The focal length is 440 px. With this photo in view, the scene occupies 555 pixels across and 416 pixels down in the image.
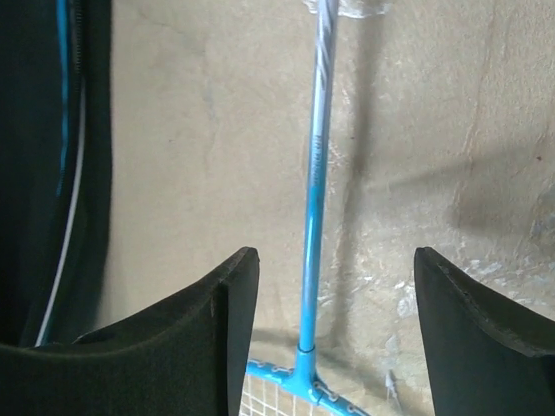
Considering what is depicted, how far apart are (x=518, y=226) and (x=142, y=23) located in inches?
7.23

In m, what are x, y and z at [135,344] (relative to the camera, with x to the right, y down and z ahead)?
(-0.022, 0.022, 0.073)

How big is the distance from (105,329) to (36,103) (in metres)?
0.228

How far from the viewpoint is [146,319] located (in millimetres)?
91

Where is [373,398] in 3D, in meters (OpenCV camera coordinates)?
(0.048, 0.094, 0.209)

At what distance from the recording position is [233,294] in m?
0.111

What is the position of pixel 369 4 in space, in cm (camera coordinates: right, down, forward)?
(3.1, -6.9, 14.4)

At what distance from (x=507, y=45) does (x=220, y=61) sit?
11.6cm

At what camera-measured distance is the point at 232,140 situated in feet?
0.664

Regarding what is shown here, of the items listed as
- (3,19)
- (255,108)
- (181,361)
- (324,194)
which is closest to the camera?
(181,361)

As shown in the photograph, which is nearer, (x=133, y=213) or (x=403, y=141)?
(x=403, y=141)

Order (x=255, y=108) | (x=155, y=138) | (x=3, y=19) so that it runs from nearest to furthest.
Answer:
(x=255, y=108)
(x=155, y=138)
(x=3, y=19)

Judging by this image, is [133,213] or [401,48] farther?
[133,213]

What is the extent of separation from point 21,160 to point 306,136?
8.31 inches

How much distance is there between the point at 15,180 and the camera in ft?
1.028

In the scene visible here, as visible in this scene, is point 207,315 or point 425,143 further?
point 425,143

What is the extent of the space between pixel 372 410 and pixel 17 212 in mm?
273

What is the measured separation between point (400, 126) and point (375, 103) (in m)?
0.012

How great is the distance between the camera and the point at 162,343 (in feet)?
0.241

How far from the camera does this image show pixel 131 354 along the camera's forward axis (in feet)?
0.208

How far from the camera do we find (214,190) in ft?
0.726

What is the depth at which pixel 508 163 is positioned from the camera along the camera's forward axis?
0.440 feet

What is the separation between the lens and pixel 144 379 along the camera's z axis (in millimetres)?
65
